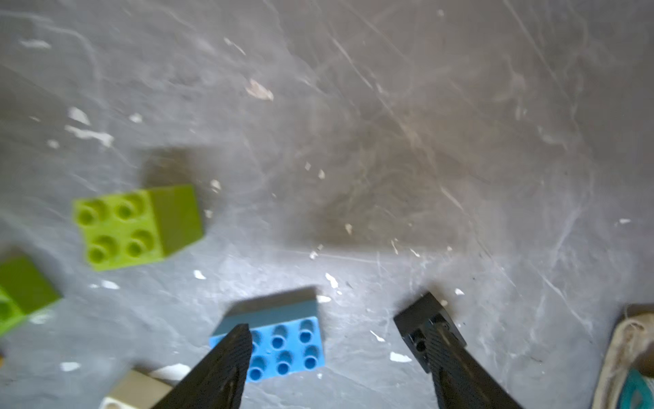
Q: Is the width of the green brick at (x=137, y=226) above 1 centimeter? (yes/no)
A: yes
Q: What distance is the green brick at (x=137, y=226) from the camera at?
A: approximately 10.7 centimeters
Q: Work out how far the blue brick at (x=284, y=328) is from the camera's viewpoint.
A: approximately 14.1 centimeters
